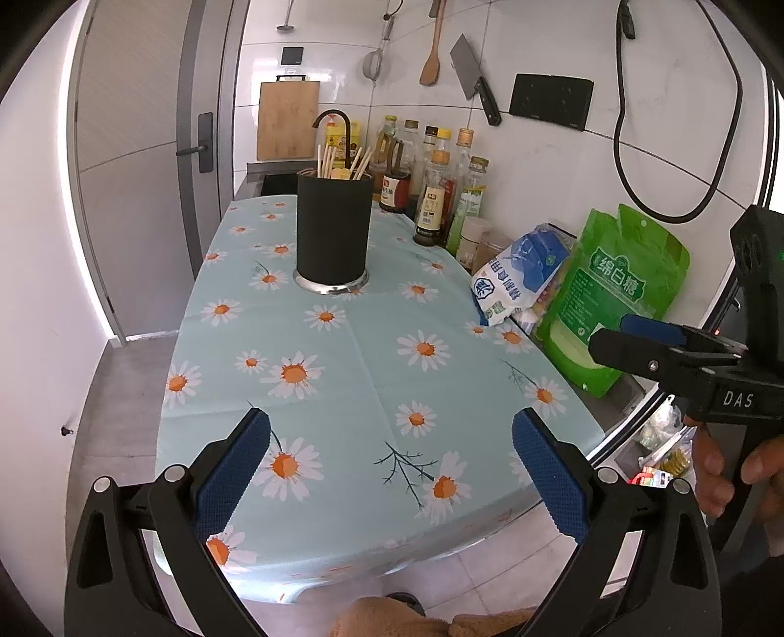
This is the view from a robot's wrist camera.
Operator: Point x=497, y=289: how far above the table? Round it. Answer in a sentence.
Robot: Its height is 3 centimetres.
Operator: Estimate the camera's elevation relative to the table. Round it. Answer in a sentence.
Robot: It's 24 centimetres up.
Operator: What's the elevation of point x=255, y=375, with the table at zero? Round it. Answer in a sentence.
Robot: Its height is 0 centimetres.
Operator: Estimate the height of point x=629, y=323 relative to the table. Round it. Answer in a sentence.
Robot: Its height is 15 centimetres.
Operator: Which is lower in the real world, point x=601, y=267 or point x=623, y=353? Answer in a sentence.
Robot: It's point x=601, y=267.
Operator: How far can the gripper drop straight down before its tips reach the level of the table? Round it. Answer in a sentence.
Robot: I'd estimate 13 centimetres.
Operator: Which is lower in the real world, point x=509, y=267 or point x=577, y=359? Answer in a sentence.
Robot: It's point x=577, y=359.
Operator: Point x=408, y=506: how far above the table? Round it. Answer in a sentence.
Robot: It's 0 centimetres up.
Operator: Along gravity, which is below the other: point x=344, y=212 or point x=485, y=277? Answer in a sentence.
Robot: Point x=485, y=277 is lower.
